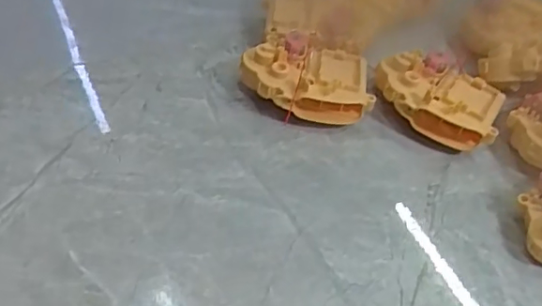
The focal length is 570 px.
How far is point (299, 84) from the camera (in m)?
0.433
